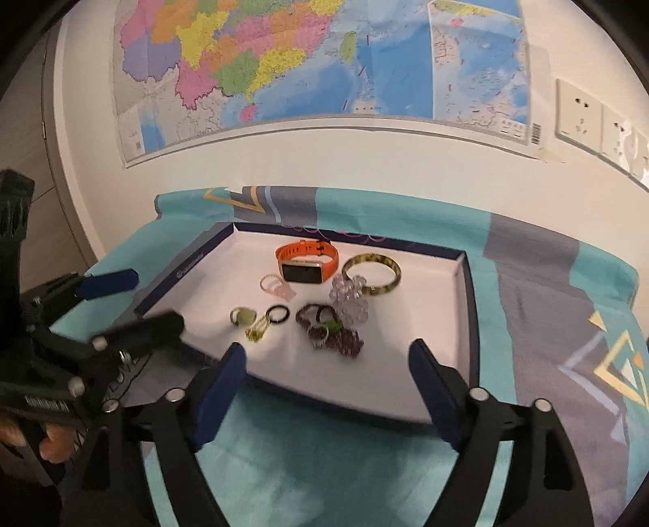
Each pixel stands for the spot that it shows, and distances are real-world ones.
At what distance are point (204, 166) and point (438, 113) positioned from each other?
0.421 meters

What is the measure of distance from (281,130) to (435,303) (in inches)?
12.68

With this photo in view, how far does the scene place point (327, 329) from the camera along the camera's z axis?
0.199m

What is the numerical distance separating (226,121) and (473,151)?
1.273 ft

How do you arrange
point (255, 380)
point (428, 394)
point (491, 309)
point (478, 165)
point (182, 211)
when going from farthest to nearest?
point (182, 211)
point (478, 165)
point (491, 309)
point (255, 380)
point (428, 394)

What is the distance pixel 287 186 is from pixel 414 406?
0.353 m

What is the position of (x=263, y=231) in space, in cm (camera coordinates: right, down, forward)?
(-8.2, -6.4, 31.4)

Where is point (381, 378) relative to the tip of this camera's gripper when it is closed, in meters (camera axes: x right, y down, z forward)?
(0.040, 0.035, 0.040)

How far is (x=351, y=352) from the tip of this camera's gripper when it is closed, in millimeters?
60

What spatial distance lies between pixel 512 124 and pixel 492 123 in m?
0.029

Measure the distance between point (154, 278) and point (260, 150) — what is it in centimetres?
25.8

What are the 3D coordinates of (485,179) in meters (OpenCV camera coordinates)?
(0.212, -0.135, 0.262)

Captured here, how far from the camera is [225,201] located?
420 millimetres

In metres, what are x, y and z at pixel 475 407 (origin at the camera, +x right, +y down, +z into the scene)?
(0.048, 0.041, 0.062)

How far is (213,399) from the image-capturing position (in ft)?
0.236

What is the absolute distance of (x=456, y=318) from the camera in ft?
0.670

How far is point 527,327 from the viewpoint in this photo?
0.181 m

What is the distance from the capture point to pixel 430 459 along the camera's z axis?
117 mm

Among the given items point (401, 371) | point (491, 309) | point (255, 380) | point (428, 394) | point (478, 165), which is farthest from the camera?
point (478, 165)

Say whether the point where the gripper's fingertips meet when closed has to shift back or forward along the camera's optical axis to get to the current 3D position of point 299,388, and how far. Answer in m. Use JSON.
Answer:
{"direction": "forward", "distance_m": 0.038}

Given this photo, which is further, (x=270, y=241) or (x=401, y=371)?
(x=270, y=241)

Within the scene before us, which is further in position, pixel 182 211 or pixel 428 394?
pixel 182 211

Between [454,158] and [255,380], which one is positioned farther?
[454,158]

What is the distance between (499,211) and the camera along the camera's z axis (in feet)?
0.907

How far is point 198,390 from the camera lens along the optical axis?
7.0 centimetres

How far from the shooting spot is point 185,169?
433 mm

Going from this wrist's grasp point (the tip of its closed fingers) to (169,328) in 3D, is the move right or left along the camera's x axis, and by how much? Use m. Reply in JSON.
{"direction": "left", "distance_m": 0.080}
